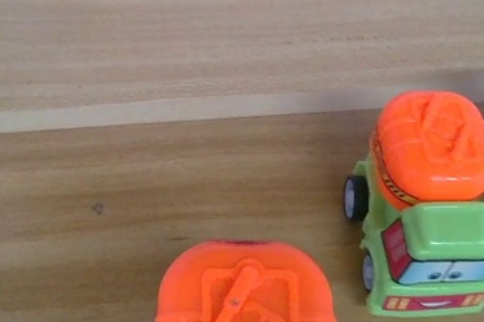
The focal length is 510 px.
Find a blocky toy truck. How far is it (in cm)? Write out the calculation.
Position in the image: (411, 195)
Opposite edges: (420, 92), (420, 314)
Size in pixels = 314 - 92 = 222 px
Real size ≈ 5.4 cm
Depth = focal length * real size / size in pixels = 510 * 5.4 / 222 = 12.4 cm
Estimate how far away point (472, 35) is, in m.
0.19
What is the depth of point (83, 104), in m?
0.17
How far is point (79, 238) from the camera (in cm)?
14.3
